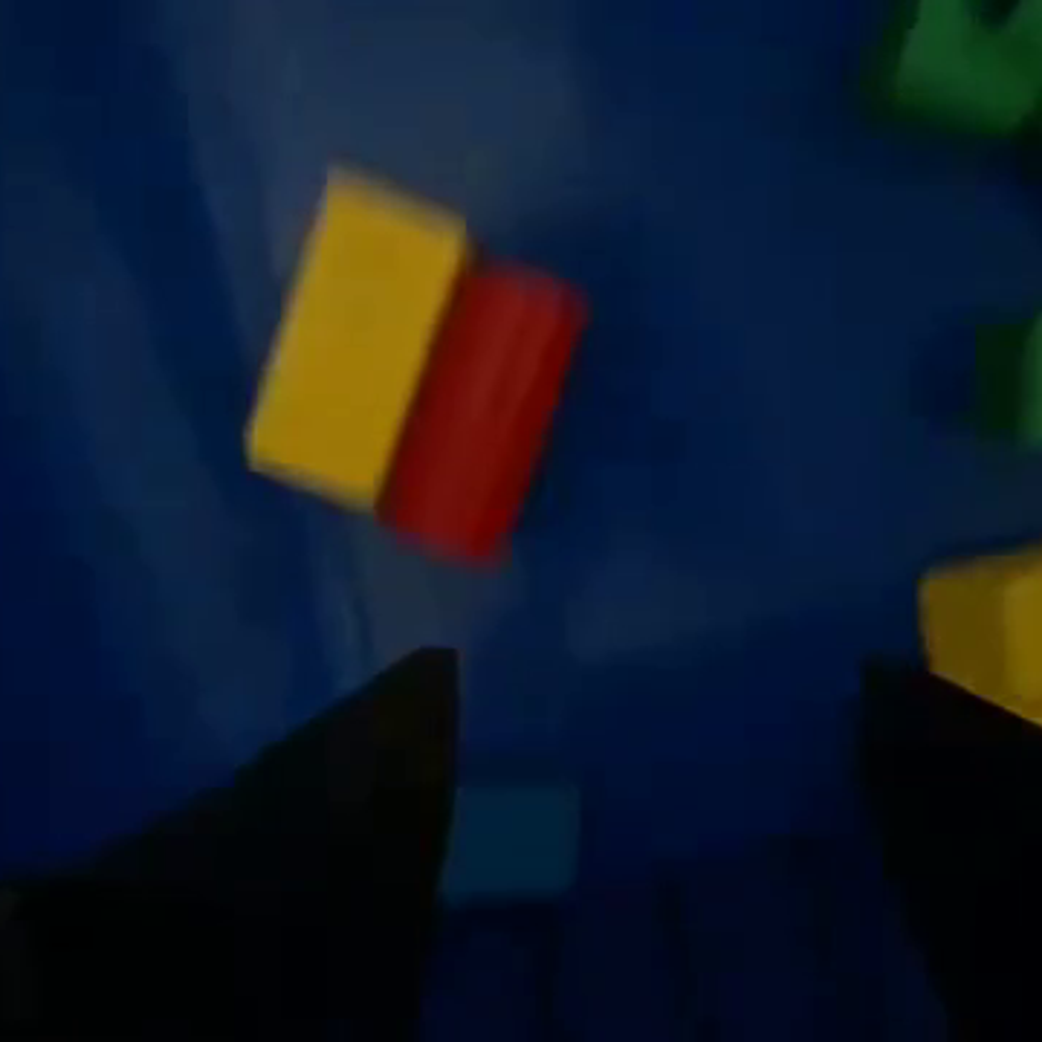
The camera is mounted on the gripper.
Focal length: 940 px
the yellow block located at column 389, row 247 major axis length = 61 millimetres
